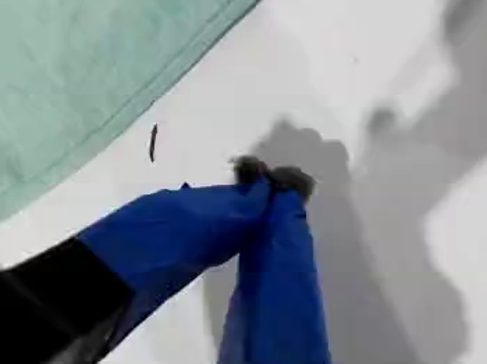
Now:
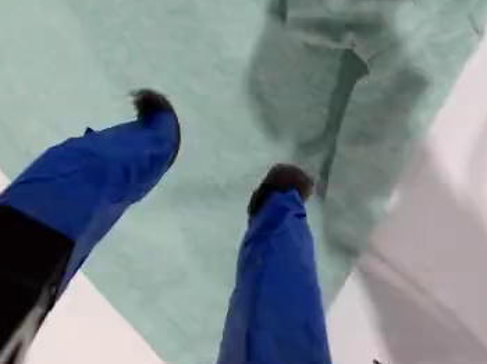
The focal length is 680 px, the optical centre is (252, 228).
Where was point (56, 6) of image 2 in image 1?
out of view
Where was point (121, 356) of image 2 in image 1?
out of view
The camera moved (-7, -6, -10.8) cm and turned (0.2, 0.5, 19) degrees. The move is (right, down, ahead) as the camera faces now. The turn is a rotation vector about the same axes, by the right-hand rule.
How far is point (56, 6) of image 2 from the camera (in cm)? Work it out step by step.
Match in image 1: out of view, so can't triangulate
Estimated depth ≈ 33.3 cm
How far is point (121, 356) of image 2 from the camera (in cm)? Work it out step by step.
Match in image 1: out of view, so can't triangulate
Estimated depth ≈ 38.6 cm
